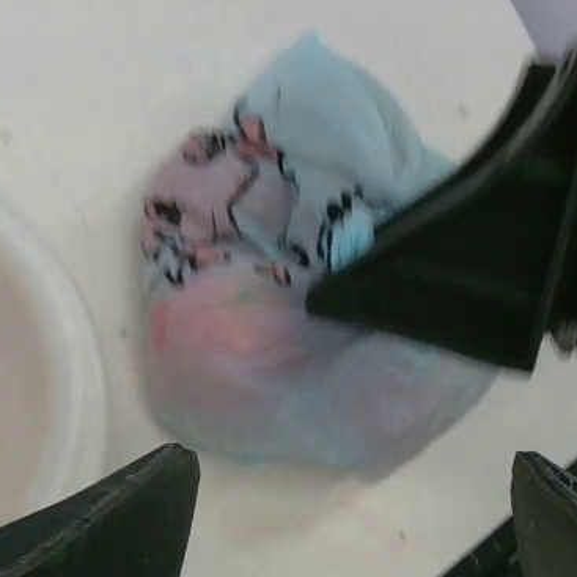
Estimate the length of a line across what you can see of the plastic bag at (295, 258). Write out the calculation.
Actual span ~ 22.6 cm
Endpoints: (256, 80), (342, 467)
Span in pixels = sqrt((342 - 256)**2 + (467 - 80)**2) = 396 px
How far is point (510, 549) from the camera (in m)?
0.49
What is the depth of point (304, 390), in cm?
34.2
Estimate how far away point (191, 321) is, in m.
0.33
